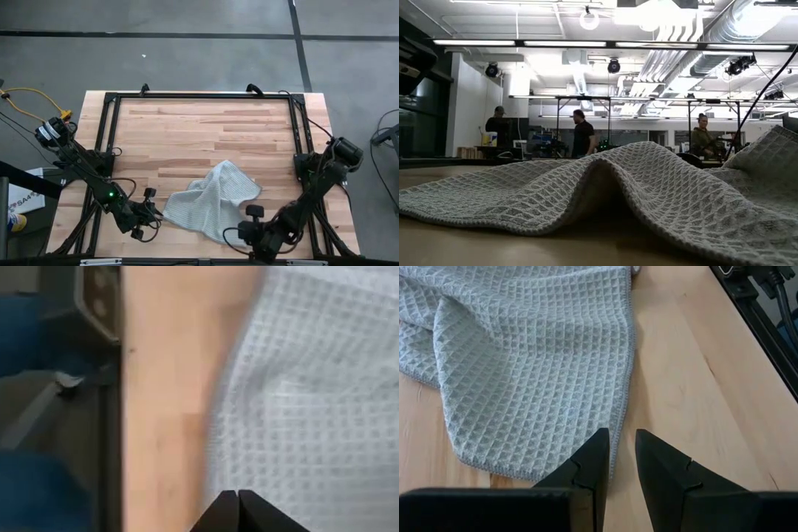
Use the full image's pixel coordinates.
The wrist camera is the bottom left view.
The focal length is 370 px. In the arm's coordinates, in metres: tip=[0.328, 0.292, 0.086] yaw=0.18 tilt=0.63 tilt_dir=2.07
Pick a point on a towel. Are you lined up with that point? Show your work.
Towel: at (392, 406)
Where the gripper would land if lowered vertically: (262, 516)
Error right in the image ≈ 0.070 m
Error up in the image ≈ 0.056 m
Image right, in the arm's axes = (cos(yaw), sin(yaw)) = (cos(0.18), sin(0.18)) = (0.984, 0.179)
Image up, in the arm's axes = (-sin(yaw), cos(yaw)) = (-0.179, 0.984)
Move = error right · image right + error up · image up = 0.070 · (0.984, 0.179) + 0.056 · (-0.179, 0.984) = (0.059, 0.068) m
Target = tip + move = (0.328, 0.292) + (0.059, 0.068) = (0.387, 0.360) m
Distance to move = √(0.059² + 0.068²) = 0.090 m
Lined up (within 0.02 m)? 0.090 ≥ 0.02, so no
